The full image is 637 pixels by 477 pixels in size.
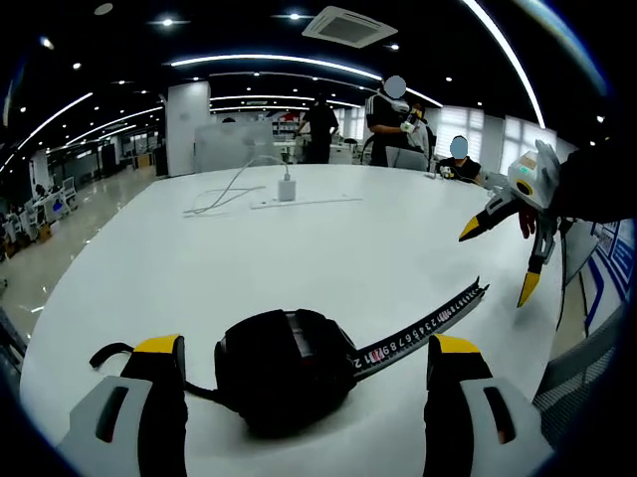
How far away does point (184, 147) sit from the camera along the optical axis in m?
3.689

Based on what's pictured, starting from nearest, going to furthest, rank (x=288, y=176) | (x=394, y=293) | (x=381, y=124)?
(x=394, y=293)
(x=288, y=176)
(x=381, y=124)

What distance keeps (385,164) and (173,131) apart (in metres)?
4.517

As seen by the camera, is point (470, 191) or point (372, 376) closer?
point (372, 376)

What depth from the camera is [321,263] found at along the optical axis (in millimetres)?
301

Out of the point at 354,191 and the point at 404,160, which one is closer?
the point at 354,191

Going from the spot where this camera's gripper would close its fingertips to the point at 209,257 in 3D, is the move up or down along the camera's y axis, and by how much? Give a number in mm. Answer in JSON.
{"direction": "up", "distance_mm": 34}

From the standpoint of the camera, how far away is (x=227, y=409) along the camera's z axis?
0.113 metres

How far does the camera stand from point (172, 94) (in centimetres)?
297.2

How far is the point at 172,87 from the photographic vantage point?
2.886 meters

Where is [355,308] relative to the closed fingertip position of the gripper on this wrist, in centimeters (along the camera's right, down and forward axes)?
(4.4, 1.7, 11.2)

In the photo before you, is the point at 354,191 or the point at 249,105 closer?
the point at 354,191

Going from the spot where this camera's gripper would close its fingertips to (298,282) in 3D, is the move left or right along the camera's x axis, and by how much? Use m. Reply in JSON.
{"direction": "left", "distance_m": 0.024}

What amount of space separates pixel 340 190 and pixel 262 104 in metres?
5.819

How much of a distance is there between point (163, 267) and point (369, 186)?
0.708 metres

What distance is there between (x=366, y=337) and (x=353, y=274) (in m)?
0.104

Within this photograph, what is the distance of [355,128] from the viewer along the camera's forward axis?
5314mm

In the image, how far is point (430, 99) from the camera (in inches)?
153.69

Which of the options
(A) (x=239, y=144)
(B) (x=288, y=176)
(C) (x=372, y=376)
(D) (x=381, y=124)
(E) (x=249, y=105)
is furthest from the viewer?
(E) (x=249, y=105)

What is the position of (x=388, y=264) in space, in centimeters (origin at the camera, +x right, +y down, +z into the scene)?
(11.4, 3.5, 30.7)

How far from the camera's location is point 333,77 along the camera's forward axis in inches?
151.95

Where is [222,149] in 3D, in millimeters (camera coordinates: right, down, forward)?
(-492, -497, 980)

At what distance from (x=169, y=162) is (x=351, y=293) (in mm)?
5056

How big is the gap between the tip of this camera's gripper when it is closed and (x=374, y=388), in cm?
8.6

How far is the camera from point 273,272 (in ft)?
0.908

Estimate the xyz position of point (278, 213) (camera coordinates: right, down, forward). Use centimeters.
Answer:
(-8.0, -6.4, 46.1)

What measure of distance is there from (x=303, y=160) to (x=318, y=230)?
2.826 metres
